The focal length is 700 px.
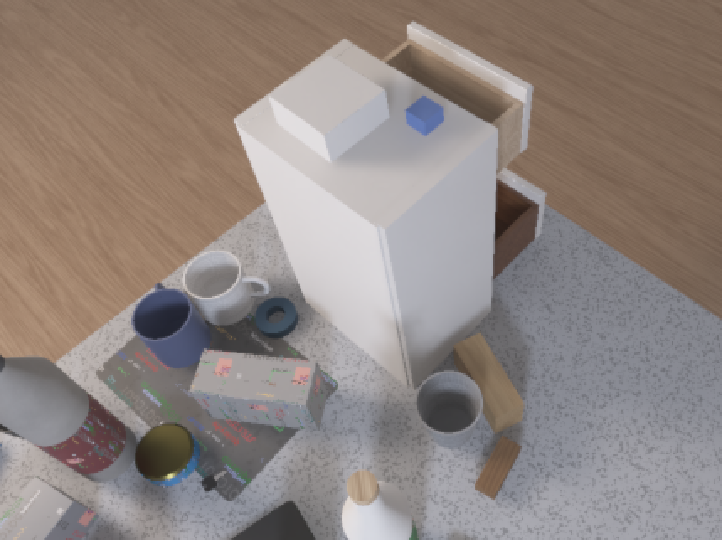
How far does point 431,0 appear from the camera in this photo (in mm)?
2735

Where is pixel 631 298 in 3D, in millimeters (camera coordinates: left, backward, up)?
(-427, -1074, -45)

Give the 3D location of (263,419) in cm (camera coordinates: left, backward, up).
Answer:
(14.2, -102.8, -21.8)

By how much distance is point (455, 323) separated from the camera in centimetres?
101.0

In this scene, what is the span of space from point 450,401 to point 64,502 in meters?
0.53

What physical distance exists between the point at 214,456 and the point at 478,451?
38.2 cm

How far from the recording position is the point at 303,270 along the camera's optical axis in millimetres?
1030

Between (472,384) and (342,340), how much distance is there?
0.25 m

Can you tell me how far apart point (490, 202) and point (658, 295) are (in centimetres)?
39.4

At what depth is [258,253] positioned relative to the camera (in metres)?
1.22

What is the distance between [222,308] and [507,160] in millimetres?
501

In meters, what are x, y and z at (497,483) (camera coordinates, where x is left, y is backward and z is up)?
(-0.183, -0.925, -0.287)

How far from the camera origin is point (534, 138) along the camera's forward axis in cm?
227.4

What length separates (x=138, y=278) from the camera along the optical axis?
2175 millimetres

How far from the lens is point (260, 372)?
0.98 meters

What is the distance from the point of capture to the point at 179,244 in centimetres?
222.7

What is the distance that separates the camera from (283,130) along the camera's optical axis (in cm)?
80.5
